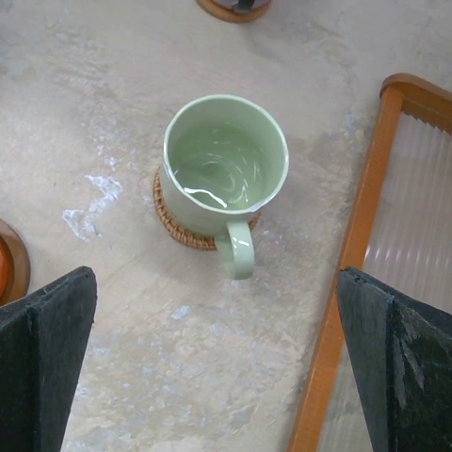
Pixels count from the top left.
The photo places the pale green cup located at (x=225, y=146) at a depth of 13.4 inches.
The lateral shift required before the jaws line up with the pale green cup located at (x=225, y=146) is 0.2 inches right.
